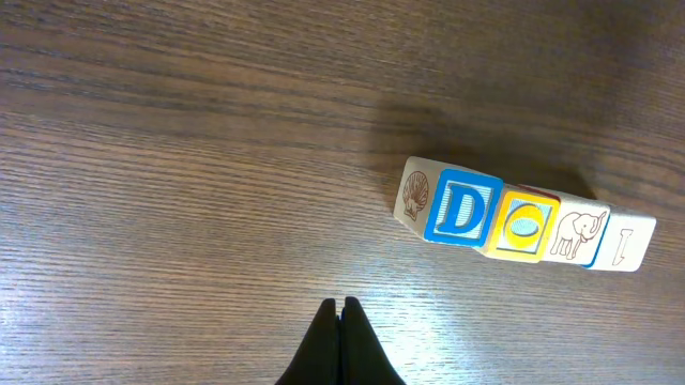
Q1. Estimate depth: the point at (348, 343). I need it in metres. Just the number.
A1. 0.069

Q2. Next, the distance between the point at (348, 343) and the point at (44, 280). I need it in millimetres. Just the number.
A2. 134

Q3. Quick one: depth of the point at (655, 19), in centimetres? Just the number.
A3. 17.7

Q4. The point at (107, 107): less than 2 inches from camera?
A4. No.

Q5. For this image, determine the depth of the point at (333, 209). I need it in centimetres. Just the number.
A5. 15.7

